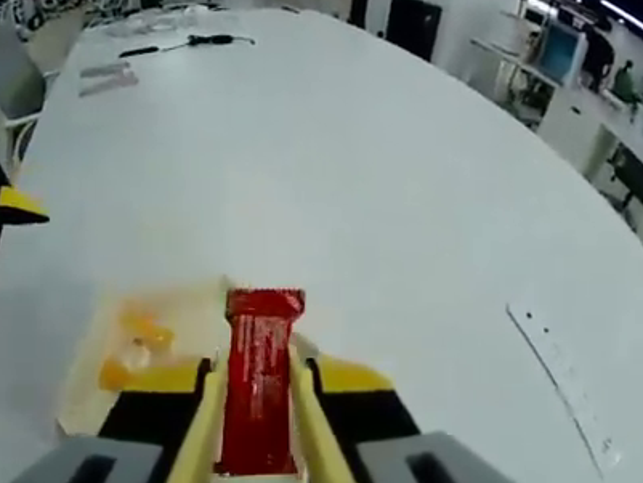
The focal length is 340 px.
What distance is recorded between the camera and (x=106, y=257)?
0.314 meters

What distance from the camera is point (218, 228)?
37.5 centimetres

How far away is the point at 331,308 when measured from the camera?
0.333 metres

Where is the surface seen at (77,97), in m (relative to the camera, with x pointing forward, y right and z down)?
(0.542, -0.523, -0.313)

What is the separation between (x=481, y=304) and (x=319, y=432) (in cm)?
36.0

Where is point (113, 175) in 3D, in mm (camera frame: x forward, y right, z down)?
(399, -289, -89)

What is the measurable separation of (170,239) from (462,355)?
342 millimetres

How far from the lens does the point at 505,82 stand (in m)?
2.764

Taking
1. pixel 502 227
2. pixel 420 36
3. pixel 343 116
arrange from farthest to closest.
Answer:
1. pixel 420 36
2. pixel 343 116
3. pixel 502 227

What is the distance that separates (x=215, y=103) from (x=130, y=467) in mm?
634

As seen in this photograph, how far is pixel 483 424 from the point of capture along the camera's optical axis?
0.269 metres

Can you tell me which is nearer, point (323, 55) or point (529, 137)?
point (529, 137)

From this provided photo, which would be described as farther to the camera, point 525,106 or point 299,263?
point 525,106

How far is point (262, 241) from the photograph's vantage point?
37.5cm

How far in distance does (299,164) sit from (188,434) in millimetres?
451

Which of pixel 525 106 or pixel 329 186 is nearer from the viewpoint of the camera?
pixel 329 186

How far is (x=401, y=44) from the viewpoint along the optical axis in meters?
2.307

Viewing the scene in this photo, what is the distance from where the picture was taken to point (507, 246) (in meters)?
0.445

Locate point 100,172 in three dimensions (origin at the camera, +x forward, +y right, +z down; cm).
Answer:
(39.9, -31.4, -9.6)

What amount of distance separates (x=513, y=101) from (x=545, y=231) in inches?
114.96

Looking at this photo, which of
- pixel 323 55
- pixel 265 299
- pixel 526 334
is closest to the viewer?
pixel 265 299

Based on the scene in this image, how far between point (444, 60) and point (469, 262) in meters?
2.554

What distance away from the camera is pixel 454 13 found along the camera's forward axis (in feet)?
6.698
